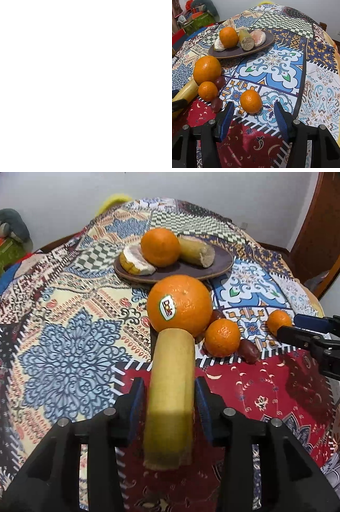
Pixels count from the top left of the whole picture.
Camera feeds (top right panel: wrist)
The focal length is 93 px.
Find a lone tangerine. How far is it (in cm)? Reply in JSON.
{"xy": [251, 101], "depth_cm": 11.8}
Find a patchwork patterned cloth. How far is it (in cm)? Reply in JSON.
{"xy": [322, 90], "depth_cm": 14.5}
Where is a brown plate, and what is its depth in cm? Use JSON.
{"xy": [232, 52], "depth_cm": 23.1}
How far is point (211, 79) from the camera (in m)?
0.165
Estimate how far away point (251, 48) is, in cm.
21.2
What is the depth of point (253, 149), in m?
0.098
